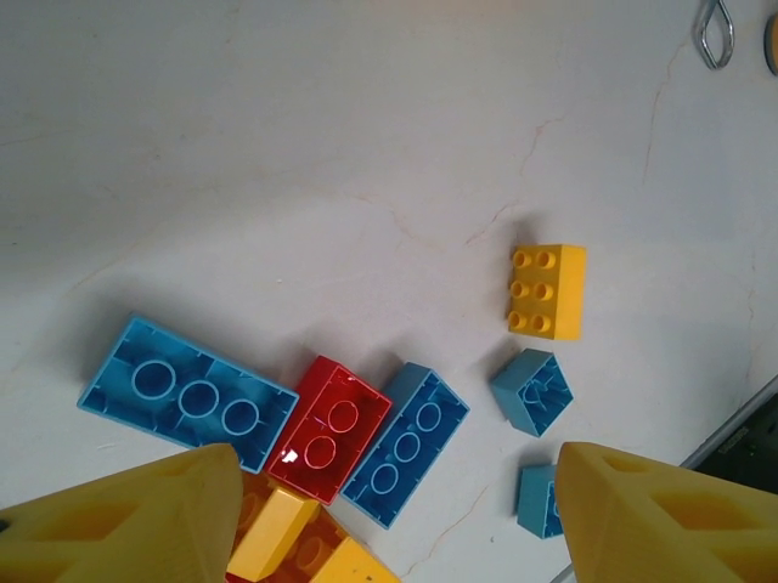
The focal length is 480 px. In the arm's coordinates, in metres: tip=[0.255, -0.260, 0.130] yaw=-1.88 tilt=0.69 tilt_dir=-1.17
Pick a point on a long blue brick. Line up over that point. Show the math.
Long blue brick: at (189, 396)
Going straight down, the gripper lands at: (261, 385)
Error right in the image ~ -0.024 m
Error up in the image ~ -0.001 m
Image right, in the arm's axes = (cos(yaw), sin(yaw)) = (cos(-1.88), sin(-1.88)) = (-0.304, -0.953)
Image up, in the arm's axes = (-sin(yaw), cos(yaw)) = (0.953, -0.304)
Move = error right * image right + error up * image up = -0.024 * (-0.304, -0.953) + (-0.001) * (0.953, -0.304) = (0.006, 0.023) m
Target = tip + move = (0.255, -0.260) + (0.006, 0.023) = (0.261, -0.237) m
Length of the move = sqrt(0.006**2 + 0.023**2) = 0.024 m
Lined up before the move (within 0.02 m)? 0.024 >= 0.02, so no
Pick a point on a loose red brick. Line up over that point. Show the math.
Loose red brick: at (330, 426)
Going straight down, the gripper lands at: (261, 385)
Error right in the image ~ 0.027 m
Error up in the image ~ -0.020 m
Image right, in the arm's axes = (cos(yaw), sin(yaw)) = (cos(-1.88), sin(-1.88)) = (-0.304, -0.953)
Image up, in the arm's axes = (-sin(yaw), cos(yaw)) = (0.953, -0.304)
Move = error right * image right + error up * image up = 0.027 * (-0.304, -0.953) + (-0.020) * (0.953, -0.304) = (-0.027, -0.020) m
Target = tip + move = (0.255, -0.260) + (-0.027, -0.020) = (0.228, -0.280) m
Length of the move = sqrt((-0.027)**2 + (-0.020)**2) = 0.034 m
Lined up before the move (within 0.02 m)? 0.034 >= 0.02, so no
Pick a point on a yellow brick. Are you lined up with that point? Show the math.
Yellow brick: at (546, 289)
Going straight down, the gripper lands at: (261, 385)
Error right in the image ~ 0.141 m
Error up in the image ~ 0.032 m
Image right, in the arm's axes = (cos(yaw), sin(yaw)) = (cos(-1.88), sin(-1.88)) = (-0.304, -0.953)
Image up, in the arm's axes = (-sin(yaw), cos(yaw)) = (0.953, -0.304)
Move = error right * image right + error up * image up = 0.141 * (-0.304, -0.953) + 0.032 * (0.953, -0.304) = (-0.012, -0.144) m
Target = tip + move = (0.255, -0.260) + (-0.012, -0.144) = (0.243, -0.404) m
Length of the move = sqrt((-0.012)**2 + (-0.144)**2) = 0.144 m
Lined up (within 0.02 m)? 0.144 >= 0.02, so no
